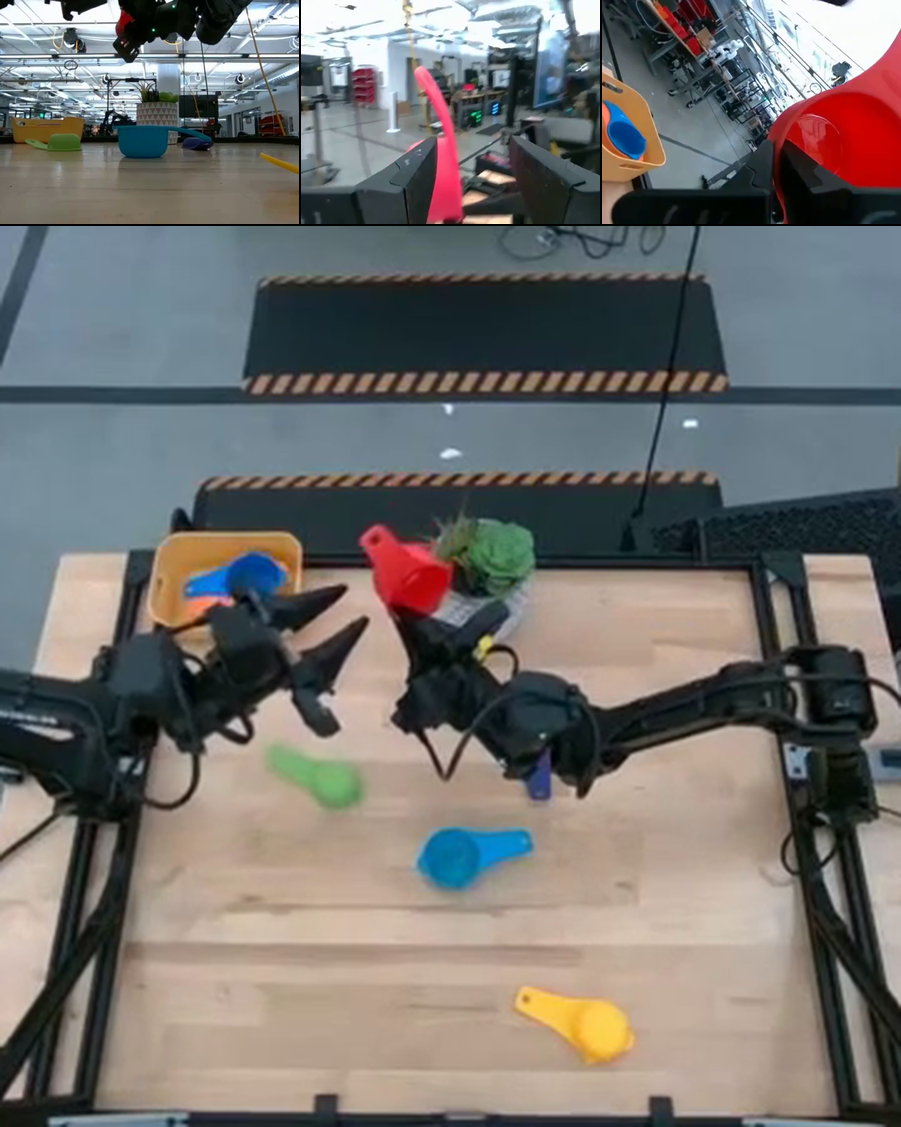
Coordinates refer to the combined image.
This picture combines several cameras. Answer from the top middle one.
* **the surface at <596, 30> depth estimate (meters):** 3.9
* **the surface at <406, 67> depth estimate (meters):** 6.3
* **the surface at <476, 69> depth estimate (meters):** 5.8
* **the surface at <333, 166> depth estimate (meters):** 2.8
